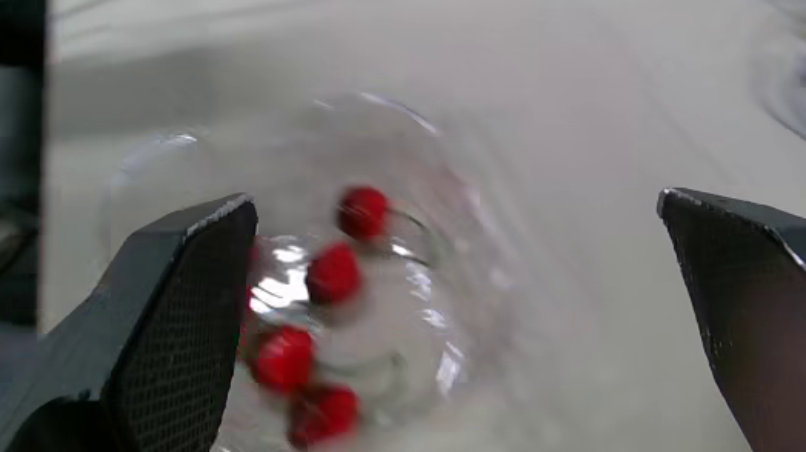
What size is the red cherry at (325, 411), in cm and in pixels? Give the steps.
Real size ≈ 3.2 cm
Opposite edges: (290, 425), (357, 400)
Size in the image = sqrt((357 - 290)^2 + (425 - 400)^2) = 72 px
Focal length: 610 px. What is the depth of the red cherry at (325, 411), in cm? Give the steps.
Depth = focal length * real size / size in the image = 610 * 3.2 / 72 = 27.1 cm
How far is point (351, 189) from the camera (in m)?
0.330
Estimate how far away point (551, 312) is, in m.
0.306
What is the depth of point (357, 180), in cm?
35.6
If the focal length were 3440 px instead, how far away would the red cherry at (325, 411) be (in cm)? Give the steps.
Depth = focal length * real size / size in the image = 3440 * 3.2 / 72 = 152.9 cm
